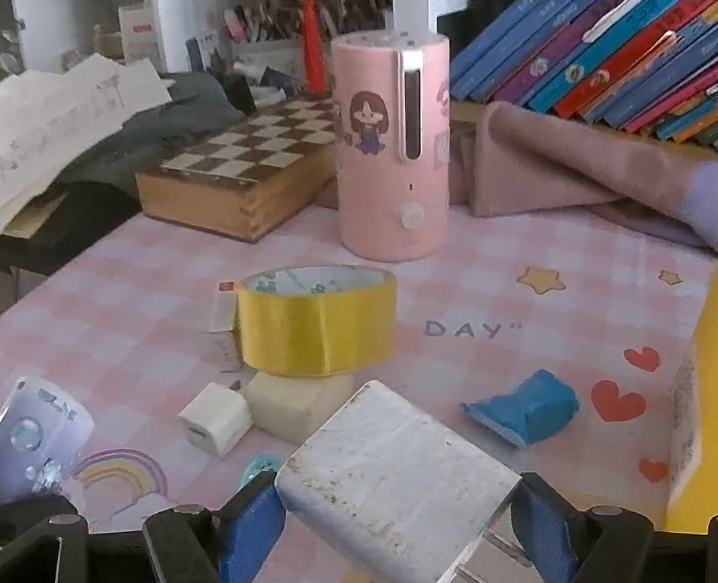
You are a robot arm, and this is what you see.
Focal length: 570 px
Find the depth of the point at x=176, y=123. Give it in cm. 55.6cm.
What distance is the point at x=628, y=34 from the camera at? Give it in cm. 49.5cm.
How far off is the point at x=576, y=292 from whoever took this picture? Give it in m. 0.382m.
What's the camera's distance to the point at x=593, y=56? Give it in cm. 52.5cm.
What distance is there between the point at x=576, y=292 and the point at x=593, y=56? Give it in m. 0.300m.
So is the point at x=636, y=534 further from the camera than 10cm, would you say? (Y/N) N.
